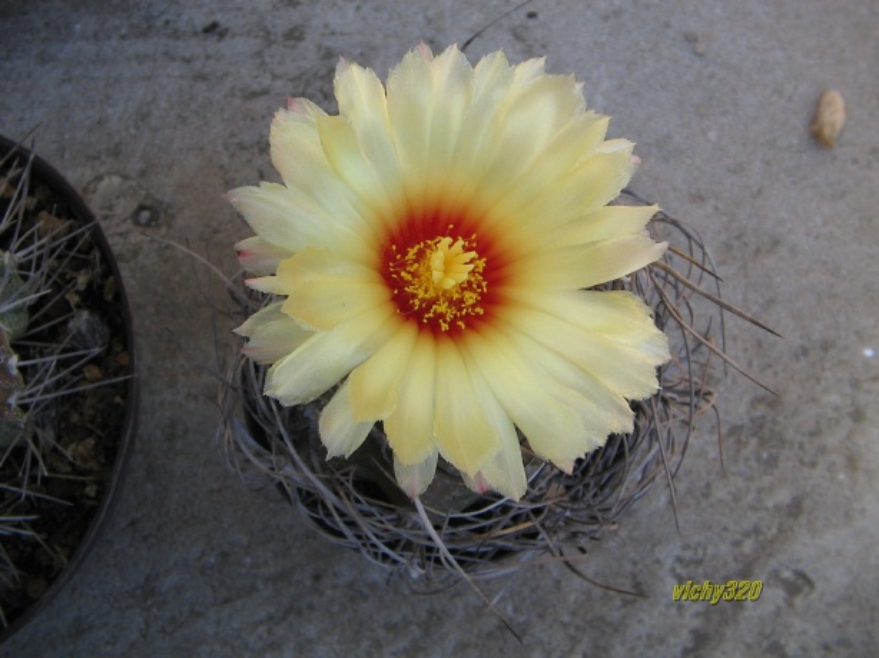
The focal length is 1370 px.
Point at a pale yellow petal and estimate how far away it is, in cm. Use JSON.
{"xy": [596, 352], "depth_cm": 21.2}
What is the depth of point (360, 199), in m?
0.21
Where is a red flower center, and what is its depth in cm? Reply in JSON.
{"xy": [440, 271], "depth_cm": 21.6}
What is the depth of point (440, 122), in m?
0.21
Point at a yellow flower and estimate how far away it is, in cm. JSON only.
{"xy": [453, 269], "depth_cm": 21.8}
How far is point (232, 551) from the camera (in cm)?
32.0
